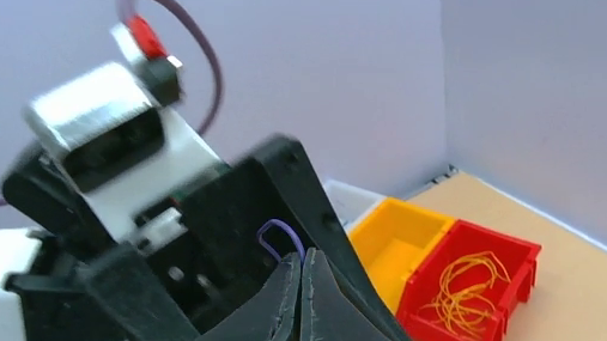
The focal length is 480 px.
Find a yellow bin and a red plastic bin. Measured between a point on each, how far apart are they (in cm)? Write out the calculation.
Yellow bin: pixel (400, 232), depth ≈ 75.3 cm
Red plastic bin: pixel (467, 238), depth ≈ 66.4 cm
Gap in the image plane ≈ 8.0 cm
Depth gap = 75.3 − 66.4 = 8.9 cm
Straight-line distance = √(gap in the image plane² + depth gap²) = √(8.0² + 8.9²) = 12.0 cm
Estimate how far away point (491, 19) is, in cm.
69.7
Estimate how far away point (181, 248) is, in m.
0.206
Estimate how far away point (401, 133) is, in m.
0.856
